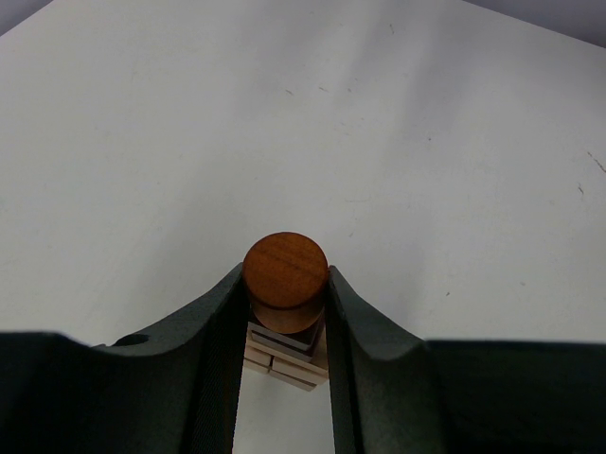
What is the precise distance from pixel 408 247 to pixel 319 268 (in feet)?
0.645

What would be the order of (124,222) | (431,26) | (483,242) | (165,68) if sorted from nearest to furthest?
(124,222) → (483,242) → (165,68) → (431,26)

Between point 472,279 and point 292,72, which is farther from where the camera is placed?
point 292,72

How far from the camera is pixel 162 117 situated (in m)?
0.353

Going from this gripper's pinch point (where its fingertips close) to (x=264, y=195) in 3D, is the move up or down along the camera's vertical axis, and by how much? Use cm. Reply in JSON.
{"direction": "up", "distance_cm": 4.7}

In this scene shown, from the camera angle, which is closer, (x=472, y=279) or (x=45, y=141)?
(x=472, y=279)

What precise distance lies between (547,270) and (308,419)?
0.777 ft

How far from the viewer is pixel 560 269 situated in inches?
12.47

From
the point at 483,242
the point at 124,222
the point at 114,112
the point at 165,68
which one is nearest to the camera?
the point at 124,222

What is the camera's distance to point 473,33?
1.555ft

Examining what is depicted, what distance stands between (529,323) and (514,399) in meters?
0.311

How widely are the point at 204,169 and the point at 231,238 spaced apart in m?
0.074

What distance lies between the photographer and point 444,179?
1.153 feet

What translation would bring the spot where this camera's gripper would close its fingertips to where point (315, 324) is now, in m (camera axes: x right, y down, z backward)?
(0.012, 0.024, -0.014)

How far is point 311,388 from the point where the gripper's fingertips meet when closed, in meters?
0.126

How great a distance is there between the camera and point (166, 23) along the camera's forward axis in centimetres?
42.1

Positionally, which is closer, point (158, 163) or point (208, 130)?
point (158, 163)

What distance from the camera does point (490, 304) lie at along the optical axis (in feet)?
0.966

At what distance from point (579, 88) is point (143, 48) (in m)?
0.509

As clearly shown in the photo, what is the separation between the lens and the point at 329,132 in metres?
0.365

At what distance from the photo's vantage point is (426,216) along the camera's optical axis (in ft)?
1.080

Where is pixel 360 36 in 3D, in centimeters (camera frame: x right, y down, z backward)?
(7.1, -23.4, -44.6)

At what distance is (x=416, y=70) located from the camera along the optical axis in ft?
1.396

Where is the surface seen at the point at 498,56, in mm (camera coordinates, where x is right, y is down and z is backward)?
(245, -216, -456)

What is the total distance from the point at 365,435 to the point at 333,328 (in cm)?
3.3

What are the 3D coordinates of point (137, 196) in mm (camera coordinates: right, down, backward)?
(-137, -28, -309)

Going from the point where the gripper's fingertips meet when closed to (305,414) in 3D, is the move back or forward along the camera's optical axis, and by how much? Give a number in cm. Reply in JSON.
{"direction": "forward", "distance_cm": 9.3}
